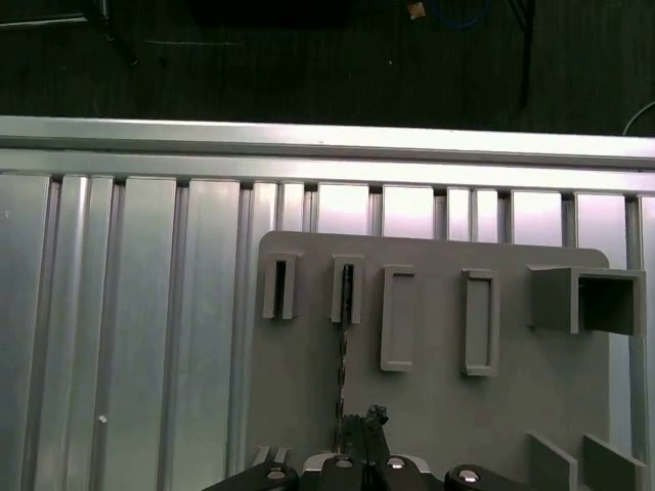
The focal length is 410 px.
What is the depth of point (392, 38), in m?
1.067
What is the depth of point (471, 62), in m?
1.067
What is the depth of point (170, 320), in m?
0.240
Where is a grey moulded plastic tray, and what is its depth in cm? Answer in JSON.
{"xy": [478, 342], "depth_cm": 22.5}
